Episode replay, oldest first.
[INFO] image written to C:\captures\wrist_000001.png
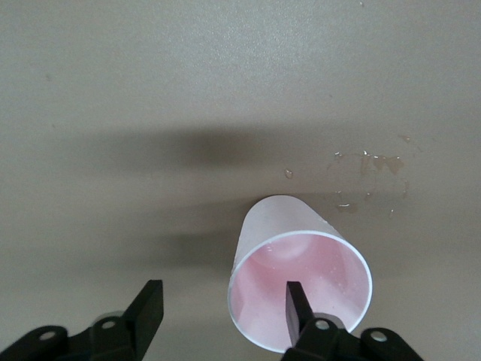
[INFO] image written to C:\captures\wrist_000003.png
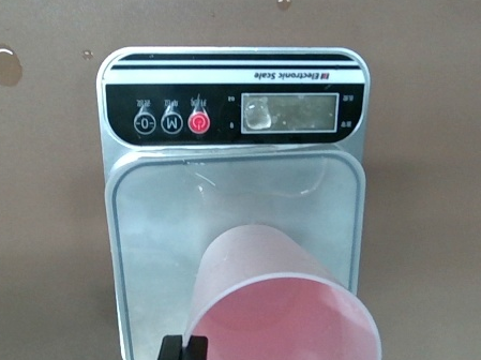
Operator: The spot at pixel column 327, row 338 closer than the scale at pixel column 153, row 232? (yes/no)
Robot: yes
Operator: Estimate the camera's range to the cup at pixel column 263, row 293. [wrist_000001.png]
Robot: About 19.0 centimeters.
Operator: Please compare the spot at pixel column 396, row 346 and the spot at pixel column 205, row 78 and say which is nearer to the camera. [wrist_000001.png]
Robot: The spot at pixel column 396, row 346.
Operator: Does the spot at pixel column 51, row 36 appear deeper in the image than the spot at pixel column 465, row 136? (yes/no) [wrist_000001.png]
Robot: no
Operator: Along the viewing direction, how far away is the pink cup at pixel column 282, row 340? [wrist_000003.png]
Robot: Its depth is about 21.6 centimeters.
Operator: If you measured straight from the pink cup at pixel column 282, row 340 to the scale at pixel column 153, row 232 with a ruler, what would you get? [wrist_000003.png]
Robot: Estimated: 9.0 centimeters.
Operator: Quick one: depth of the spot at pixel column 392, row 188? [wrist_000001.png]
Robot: The spot at pixel column 392, row 188 sits about 22.1 centimeters away.
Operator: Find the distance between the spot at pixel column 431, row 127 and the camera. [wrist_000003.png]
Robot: About 27.2 centimeters from the camera.
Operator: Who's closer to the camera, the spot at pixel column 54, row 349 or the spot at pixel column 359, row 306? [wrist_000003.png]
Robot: Should be the spot at pixel column 359, row 306.
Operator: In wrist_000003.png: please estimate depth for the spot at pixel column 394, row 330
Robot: Around 31.1 centimeters.
